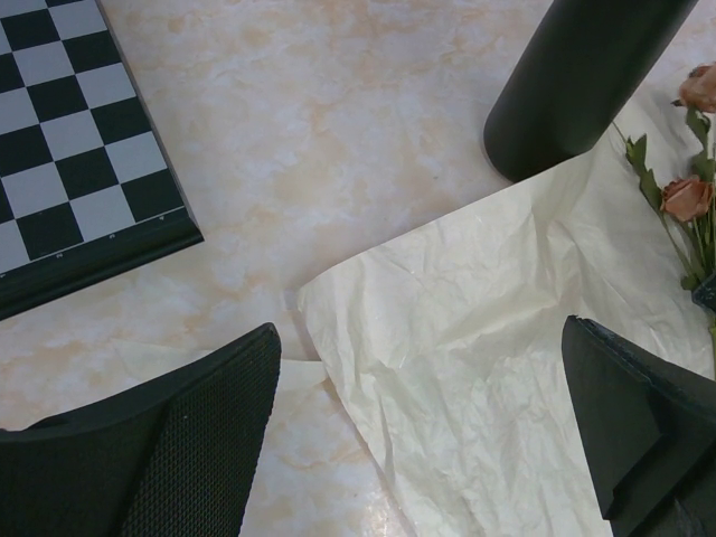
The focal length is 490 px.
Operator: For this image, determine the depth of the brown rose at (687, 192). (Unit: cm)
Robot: The camera is 44.5 cm from the brown rose at (687, 192).
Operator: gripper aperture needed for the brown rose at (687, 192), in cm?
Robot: Approximately 4.6 cm.
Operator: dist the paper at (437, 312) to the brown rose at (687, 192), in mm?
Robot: Around 261 mm, point to point.
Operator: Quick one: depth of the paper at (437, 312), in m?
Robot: The depth is 0.392 m.
